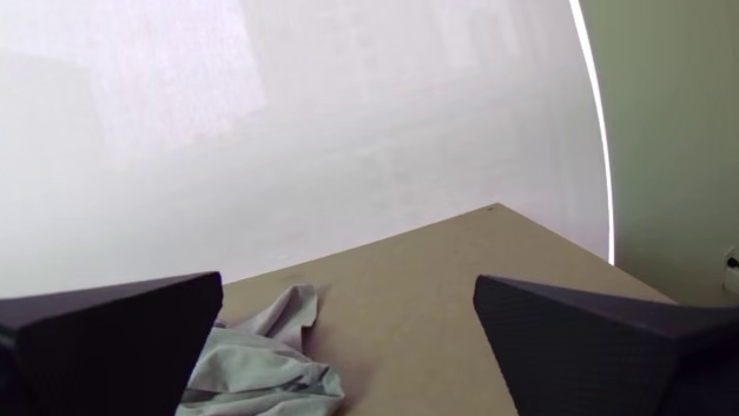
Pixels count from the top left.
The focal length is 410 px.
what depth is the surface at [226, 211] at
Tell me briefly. I'd estimate 564 mm.
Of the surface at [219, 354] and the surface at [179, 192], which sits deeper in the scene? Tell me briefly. Probably the surface at [179, 192].
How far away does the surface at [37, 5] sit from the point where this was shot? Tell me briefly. I'd say 436 mm.
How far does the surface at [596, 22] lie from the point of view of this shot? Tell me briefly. I'd say 602 mm.
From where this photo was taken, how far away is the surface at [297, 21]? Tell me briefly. It's roughly 526 mm from the lens.
